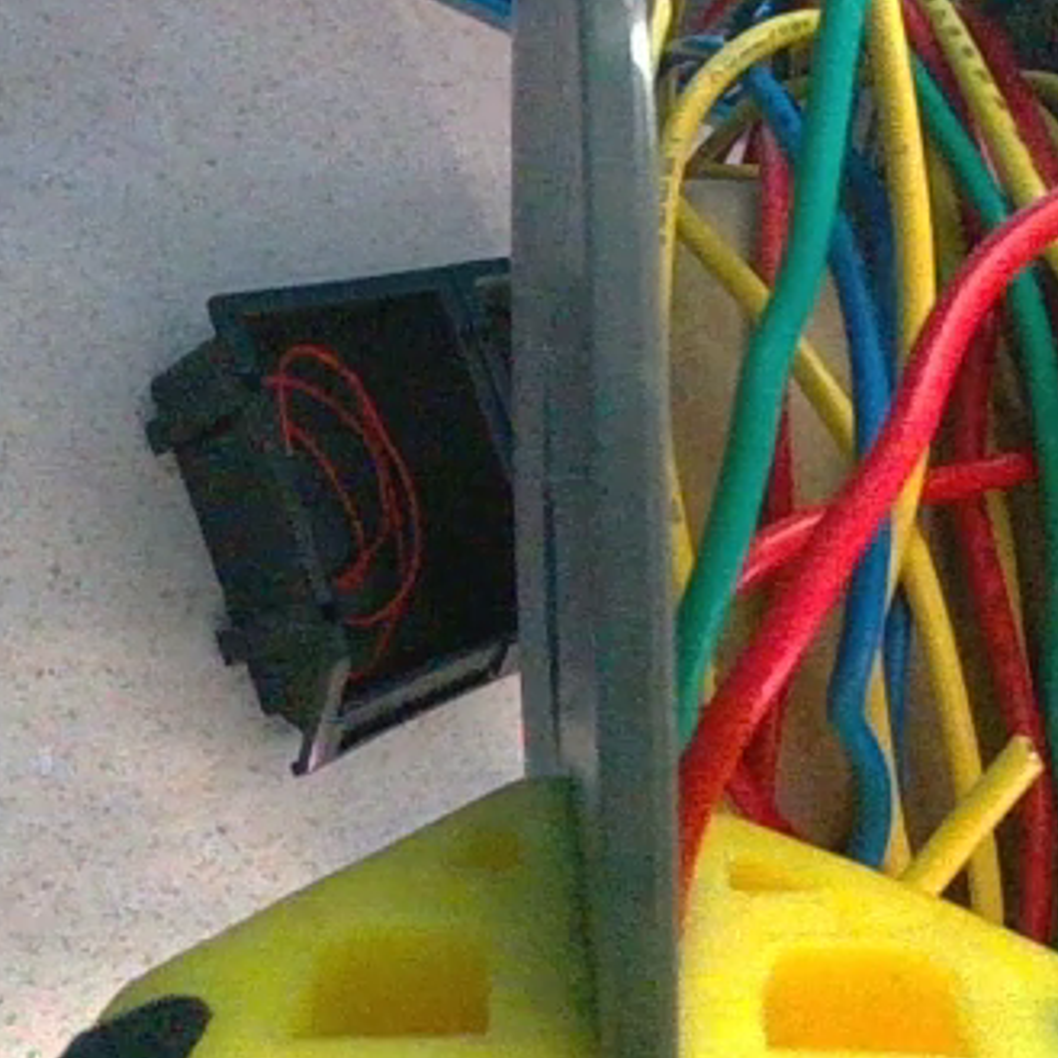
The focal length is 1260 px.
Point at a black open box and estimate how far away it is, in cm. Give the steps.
Pixel: (348, 493)
Edges: (319, 284), (376, 734)
Apparent span = √((376 - 319)² + (734 - 284)²) = 454 px
True span ≈ 18.3 cm
Depth = focal length · true span / apparent span = 1260 · 18.3 / 454 = 50.8 cm
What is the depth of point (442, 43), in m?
0.713
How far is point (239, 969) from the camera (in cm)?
6.7
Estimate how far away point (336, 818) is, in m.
0.518
